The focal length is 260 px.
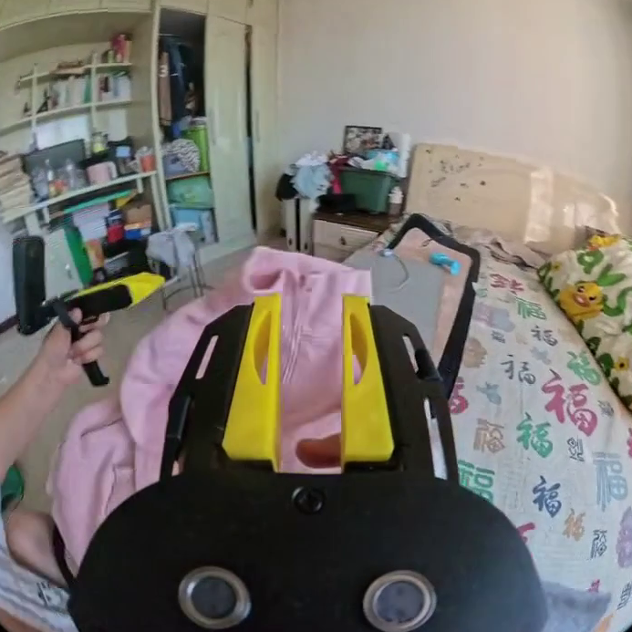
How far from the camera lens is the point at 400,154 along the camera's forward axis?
1.666m

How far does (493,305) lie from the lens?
89.5cm

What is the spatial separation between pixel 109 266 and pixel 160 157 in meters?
1.088

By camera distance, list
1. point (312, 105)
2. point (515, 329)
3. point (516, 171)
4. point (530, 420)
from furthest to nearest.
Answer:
point (312, 105), point (516, 171), point (515, 329), point (530, 420)

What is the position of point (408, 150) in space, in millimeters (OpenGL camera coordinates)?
(722, 1268, -1681)

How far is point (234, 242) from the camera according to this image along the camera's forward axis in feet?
7.820

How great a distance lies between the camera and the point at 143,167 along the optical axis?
1.461m

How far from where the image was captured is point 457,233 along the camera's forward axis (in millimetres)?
1499

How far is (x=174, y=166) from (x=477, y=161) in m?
2.285

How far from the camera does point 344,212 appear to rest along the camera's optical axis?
1814 mm

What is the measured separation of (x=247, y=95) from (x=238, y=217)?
3.845ft

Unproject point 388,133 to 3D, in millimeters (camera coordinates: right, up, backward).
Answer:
(579, 1423, -1689)

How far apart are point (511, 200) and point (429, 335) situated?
4.892 ft

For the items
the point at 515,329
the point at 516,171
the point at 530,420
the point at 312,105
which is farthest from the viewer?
the point at 312,105

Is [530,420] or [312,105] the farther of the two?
[312,105]

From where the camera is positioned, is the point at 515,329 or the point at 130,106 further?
the point at 130,106

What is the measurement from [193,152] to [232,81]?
0.744 m

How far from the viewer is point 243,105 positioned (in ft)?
5.819

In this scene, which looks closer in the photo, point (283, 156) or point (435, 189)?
point (435, 189)

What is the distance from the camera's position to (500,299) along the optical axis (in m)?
0.931

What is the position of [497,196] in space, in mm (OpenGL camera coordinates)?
(1286, 820, -1444)

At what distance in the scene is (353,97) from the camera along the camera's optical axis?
1710mm

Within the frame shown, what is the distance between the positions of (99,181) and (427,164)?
7.775ft
